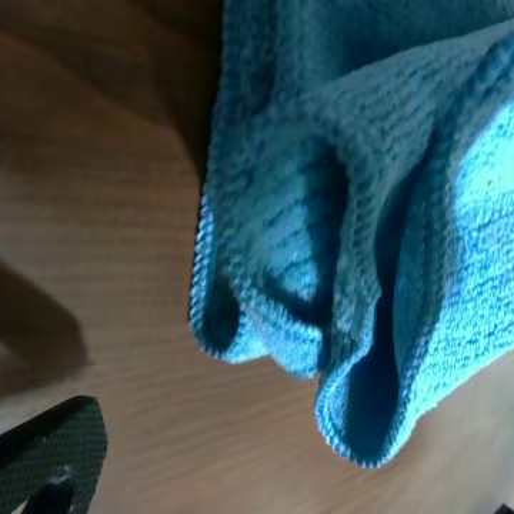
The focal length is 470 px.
- What is the current distance between the fingertips and the blue cloth @ [404, 113]?
- Around 6.3 cm, I'd say.
